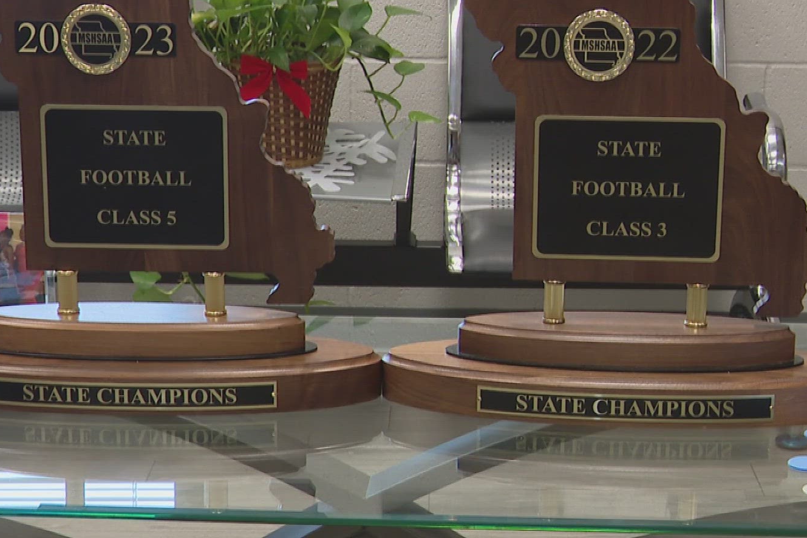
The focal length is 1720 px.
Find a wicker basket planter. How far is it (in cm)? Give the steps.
Location: (291, 121)
Endpoints: (283, 163), (317, 63)
Size in the image = √((317 - 283)² + (163 - 63)²) = 106 px
True size ≈ 15.5 cm
Distance from the camera = focal length × true size / size in the image = 1720 × 15.5 / 106 = 251.5 cm
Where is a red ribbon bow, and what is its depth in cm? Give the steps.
Location: (283, 81)
Endpoints: (239, 68), (310, 97)
Size in the image = √((310 - 239)² + (97 - 68)²) = 77 px
True size ≈ 9.9 cm
Distance from the camera = focal length × true size / size in the image = 1720 × 9.9 / 77 = 221.1 cm
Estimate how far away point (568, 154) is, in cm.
158.6
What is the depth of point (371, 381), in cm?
161.9
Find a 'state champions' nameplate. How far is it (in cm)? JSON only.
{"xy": [130, 396], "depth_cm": 156.0}
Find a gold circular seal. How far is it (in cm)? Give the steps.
Location: (598, 45)
Endpoints: (577, 74), (620, 16)
Size in the image = √((620 - 577)² + (74 - 16)²) = 72 px
True size ≈ 6.5 cm
Distance from the camera = focal length × true size / size in the image = 1720 × 6.5 / 72 = 155.3 cm
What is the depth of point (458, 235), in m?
2.693
